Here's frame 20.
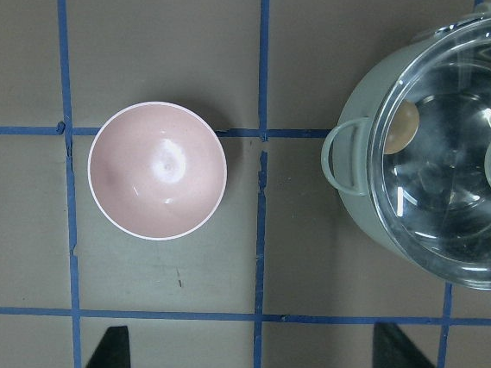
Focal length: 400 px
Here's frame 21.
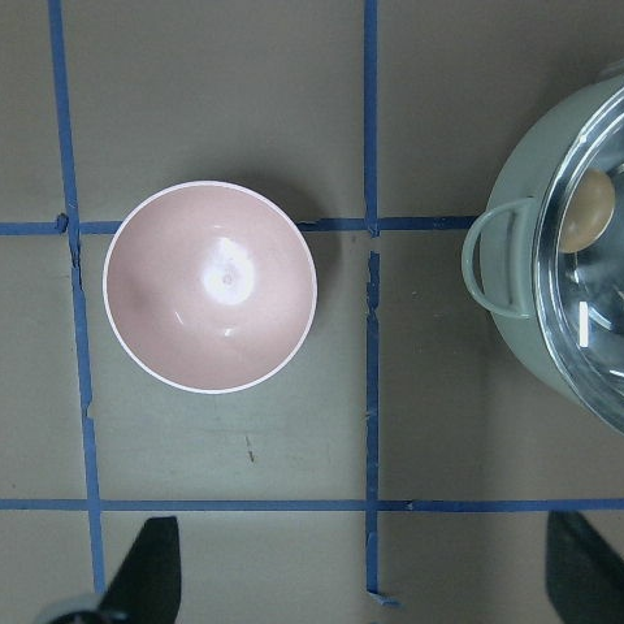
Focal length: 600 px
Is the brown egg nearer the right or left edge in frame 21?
right
